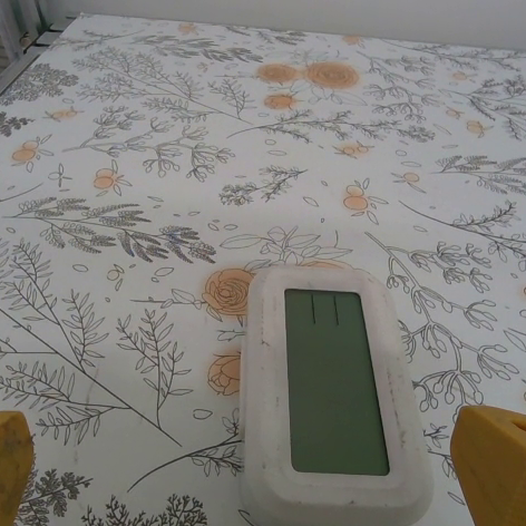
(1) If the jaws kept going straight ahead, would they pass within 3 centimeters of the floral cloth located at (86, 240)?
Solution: no
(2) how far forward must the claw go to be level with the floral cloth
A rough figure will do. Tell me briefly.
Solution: About 13 centimeters, forward only.
